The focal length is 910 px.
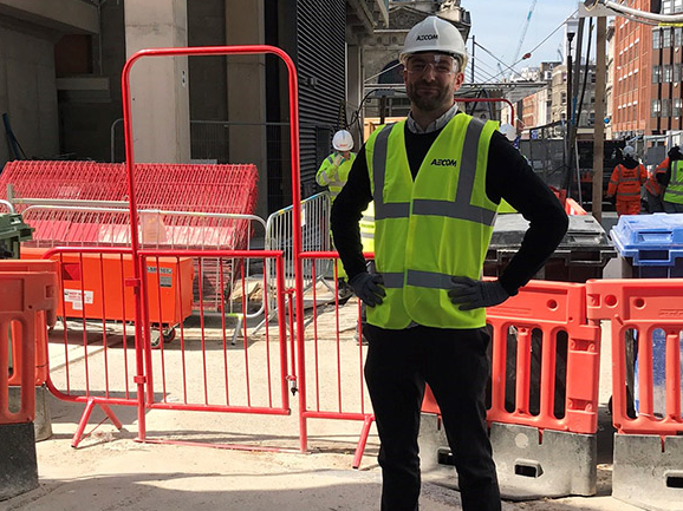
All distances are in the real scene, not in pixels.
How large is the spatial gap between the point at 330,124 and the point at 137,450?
1733cm

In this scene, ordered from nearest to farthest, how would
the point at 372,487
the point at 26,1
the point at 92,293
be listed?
the point at 372,487, the point at 92,293, the point at 26,1

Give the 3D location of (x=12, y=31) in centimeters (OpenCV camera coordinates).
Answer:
(-607, -414, 1683)

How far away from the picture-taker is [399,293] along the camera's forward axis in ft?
10.9

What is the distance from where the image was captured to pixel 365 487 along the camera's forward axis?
474 cm

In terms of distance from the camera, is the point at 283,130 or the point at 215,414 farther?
the point at 283,130

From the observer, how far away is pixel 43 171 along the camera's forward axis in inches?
439

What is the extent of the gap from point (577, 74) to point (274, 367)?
8361mm

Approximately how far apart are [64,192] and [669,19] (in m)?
7.23

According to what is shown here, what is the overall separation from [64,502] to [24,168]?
25.1 ft

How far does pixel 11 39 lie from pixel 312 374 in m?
11.9

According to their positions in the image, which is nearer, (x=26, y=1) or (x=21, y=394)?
(x=21, y=394)

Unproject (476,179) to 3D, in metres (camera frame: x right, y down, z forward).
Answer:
(0.48, -0.27, 3.23)

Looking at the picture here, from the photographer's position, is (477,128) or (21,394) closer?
(477,128)

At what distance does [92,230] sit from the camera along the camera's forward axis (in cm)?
1052

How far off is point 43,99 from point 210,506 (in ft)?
49.8

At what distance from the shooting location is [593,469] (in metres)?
4.92

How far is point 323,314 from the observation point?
10.7 meters

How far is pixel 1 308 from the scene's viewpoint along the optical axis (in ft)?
16.4

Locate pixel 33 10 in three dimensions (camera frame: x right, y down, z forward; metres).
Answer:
(-5.38, -4.30, 15.95)

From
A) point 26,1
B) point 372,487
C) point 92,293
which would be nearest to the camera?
point 372,487

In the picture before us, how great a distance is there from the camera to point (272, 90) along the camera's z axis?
1717 centimetres

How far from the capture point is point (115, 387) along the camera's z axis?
7258 mm
